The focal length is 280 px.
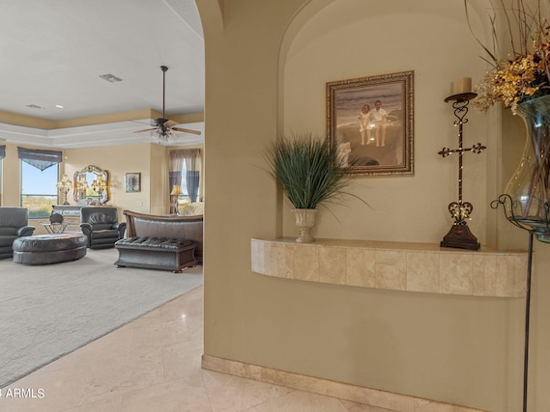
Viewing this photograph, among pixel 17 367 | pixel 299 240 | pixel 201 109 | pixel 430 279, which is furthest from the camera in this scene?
pixel 201 109

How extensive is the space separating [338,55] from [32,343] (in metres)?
3.44

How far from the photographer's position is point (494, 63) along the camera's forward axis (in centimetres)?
158

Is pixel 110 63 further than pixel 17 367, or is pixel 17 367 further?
pixel 110 63

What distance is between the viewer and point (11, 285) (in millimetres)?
4173

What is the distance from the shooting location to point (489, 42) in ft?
5.23

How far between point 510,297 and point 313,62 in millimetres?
1909

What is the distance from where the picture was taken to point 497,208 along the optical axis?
1538mm

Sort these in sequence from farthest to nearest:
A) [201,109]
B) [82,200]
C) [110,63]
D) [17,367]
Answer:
[82,200], [201,109], [110,63], [17,367]

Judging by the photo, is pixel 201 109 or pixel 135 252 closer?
pixel 135 252

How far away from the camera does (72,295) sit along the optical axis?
3.74 metres

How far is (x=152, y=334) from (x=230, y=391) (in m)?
1.20

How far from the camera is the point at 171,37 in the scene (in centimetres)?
377

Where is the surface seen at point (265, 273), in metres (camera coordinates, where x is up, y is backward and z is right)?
(-0.45, -1.87, -0.06)

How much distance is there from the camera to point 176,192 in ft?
27.9

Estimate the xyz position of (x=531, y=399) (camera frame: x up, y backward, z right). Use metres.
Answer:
(-1.05, -1.48, 1.38)

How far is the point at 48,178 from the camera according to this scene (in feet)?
29.8

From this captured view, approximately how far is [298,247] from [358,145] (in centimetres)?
82

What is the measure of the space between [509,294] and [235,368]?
1769 mm

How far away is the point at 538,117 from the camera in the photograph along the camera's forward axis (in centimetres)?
119

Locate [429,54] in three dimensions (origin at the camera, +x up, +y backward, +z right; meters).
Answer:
(0.97, -1.77, 0.99)

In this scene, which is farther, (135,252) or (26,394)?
(135,252)

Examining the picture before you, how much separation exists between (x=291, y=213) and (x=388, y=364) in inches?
44.4
